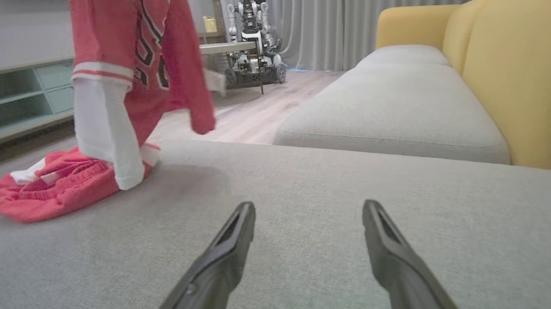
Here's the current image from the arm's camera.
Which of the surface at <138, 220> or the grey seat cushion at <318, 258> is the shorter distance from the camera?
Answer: Going with the grey seat cushion at <318, 258>.
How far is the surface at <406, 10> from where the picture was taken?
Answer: I'd estimate 243.4cm.
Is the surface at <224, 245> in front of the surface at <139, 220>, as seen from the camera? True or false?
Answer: true
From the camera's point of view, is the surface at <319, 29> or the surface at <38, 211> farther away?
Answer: That would be the surface at <319, 29>.
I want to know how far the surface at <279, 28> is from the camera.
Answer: It's 391.9cm away.
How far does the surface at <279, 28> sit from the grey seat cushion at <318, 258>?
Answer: They're about 411.7cm apart.
